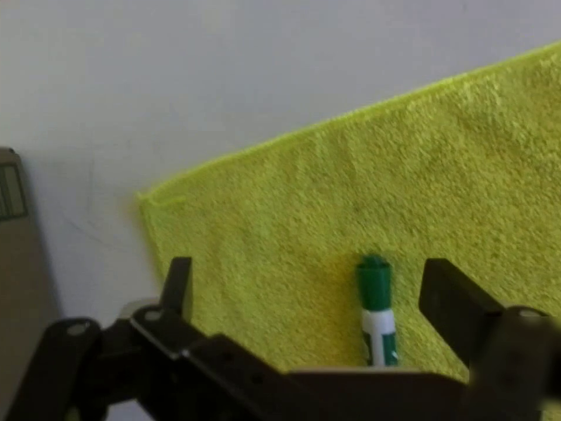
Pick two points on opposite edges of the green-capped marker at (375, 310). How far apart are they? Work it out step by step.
Real size ~ 1.5 cm
Opposite edges: (362, 311), (390, 309)
Size in the image = sqrt((390 - 362)**2 + (311 - 309)**2) = 28 px
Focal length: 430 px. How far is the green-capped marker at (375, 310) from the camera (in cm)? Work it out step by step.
Depth = focal length * real size / size in the image = 430 * 1.5 / 28 = 23.0 cm
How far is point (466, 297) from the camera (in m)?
0.131
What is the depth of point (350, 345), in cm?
25.1
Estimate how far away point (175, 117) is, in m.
0.269
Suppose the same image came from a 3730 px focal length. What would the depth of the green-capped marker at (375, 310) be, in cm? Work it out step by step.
Depth = focal length * real size / size in the image = 3730 * 1.5 / 28 = 199.8 cm
